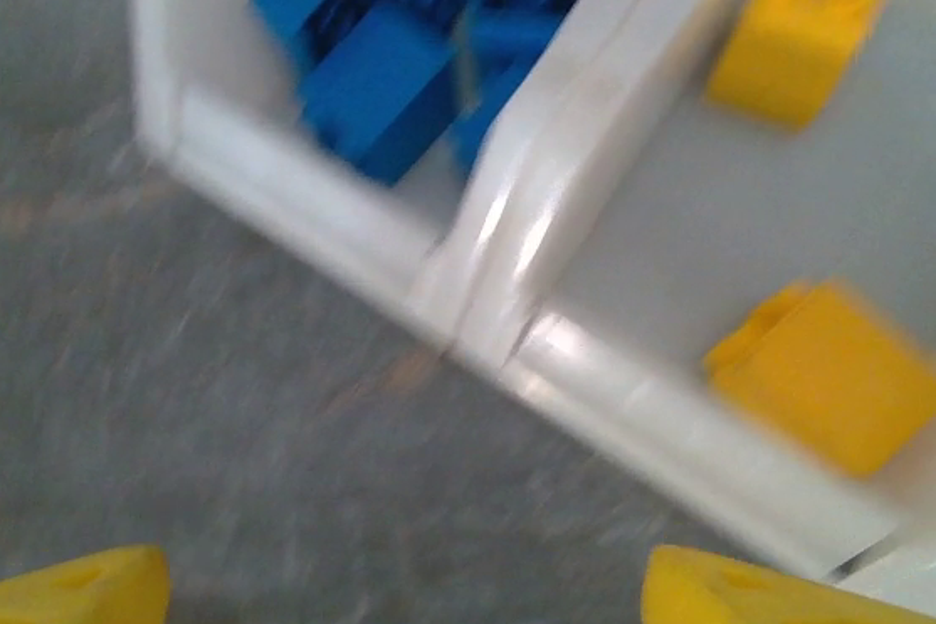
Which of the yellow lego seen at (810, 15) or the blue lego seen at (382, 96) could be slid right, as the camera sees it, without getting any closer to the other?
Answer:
the yellow lego
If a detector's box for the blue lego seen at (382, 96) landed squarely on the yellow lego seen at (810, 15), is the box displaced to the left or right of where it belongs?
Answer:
right
